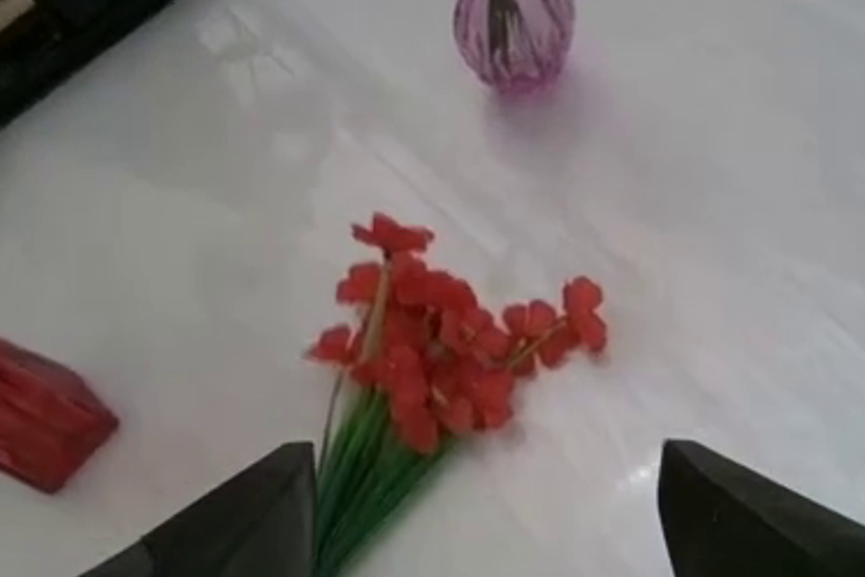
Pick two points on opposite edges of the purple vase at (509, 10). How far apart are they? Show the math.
Physical span ≈ 5.9 cm
Endpoints: (455, 10), (573, 10)
Apparent span = 573 − 455 = 118 px
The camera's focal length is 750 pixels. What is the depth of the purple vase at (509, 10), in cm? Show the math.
Depth = focal length × physical span / apparent span = 750 × 5.9 / 118 = 37.5 cm
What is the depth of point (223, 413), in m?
0.39
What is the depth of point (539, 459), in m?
0.33
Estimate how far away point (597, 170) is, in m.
0.39
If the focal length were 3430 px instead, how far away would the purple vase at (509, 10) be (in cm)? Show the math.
Depth = focal length × physical span / apparent span = 3430 × 5.9 / 118 = 171.5 cm
